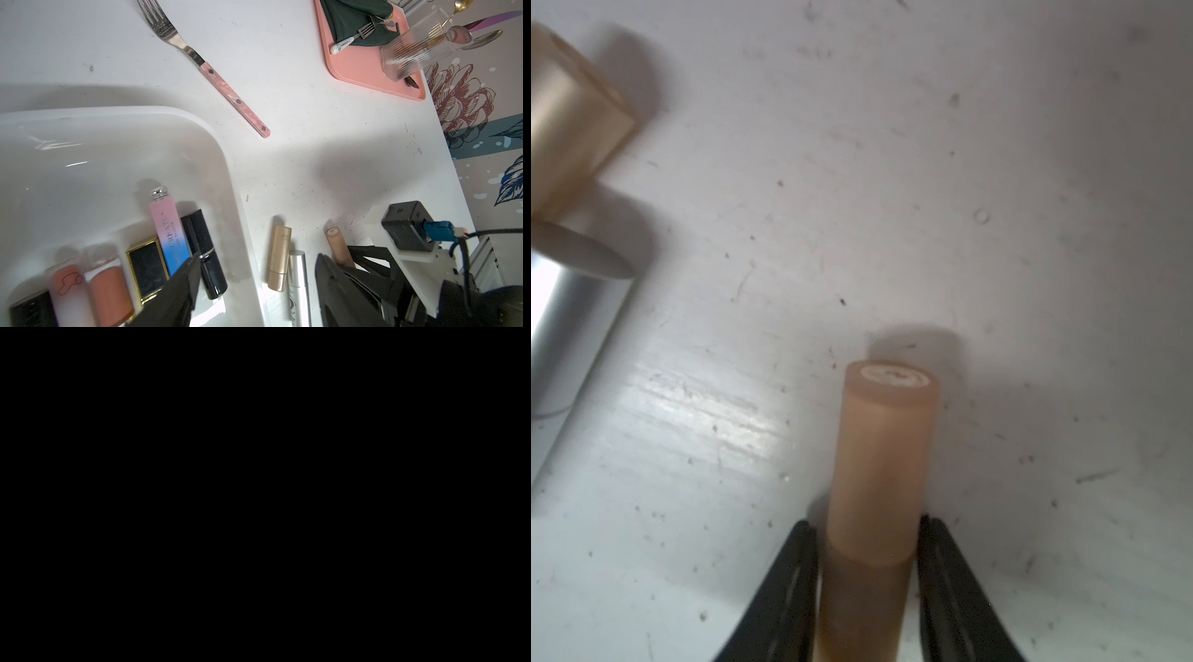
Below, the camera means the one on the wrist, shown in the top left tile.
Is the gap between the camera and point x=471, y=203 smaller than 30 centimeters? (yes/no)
no
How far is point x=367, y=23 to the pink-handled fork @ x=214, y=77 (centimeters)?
Straight line: 43.4 centimeters.
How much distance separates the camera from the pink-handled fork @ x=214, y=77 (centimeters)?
It's about 22.4 centimeters away.
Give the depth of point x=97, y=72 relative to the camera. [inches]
Roughly 7.0 inches from the viewpoint.
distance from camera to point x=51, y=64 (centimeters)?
16.3 centimeters.
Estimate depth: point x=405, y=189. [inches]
It's 15.5 inches away.
